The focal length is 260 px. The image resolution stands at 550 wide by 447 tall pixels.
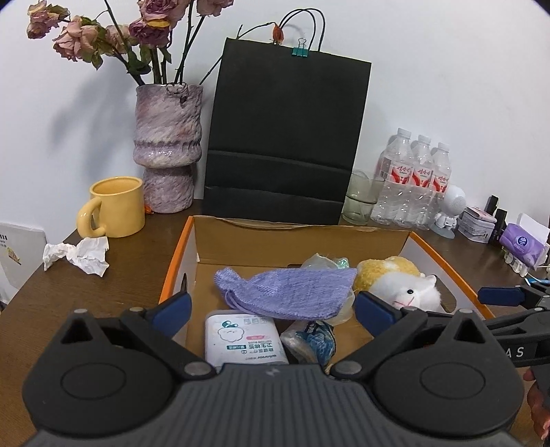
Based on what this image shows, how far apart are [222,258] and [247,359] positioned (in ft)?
0.60

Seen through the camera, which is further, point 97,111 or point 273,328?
point 97,111

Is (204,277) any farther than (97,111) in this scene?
No

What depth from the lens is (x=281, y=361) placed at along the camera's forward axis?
177 mm

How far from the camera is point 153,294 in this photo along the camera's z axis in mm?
275

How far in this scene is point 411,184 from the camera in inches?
20.56

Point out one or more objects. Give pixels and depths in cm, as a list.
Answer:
- crumpled white tissue (77,254): 28.1 cm
- yellow-and-white plush toy (398,282): 24.4 cm
- vase (168,148): 39.7 cm
- yellow mug (113,211): 34.2 cm
- white wipes pack (240,339): 19.1 cm
- black paper bag (285,138): 41.3 cm

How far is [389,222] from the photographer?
0.58m

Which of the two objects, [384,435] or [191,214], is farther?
[191,214]

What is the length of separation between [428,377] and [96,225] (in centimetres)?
44.0

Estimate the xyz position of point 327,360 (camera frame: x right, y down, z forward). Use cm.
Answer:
(4.7, 11.4, 20.3)

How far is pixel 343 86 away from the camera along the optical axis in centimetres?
37.1

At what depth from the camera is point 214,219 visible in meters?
0.31

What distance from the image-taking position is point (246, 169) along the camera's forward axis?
1.413ft

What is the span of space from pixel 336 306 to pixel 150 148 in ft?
1.27

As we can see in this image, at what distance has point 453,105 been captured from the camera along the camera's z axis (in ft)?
1.57

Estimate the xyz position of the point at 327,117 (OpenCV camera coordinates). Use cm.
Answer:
(9.0, -18.9, 39.6)

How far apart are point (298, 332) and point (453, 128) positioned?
2.109ft
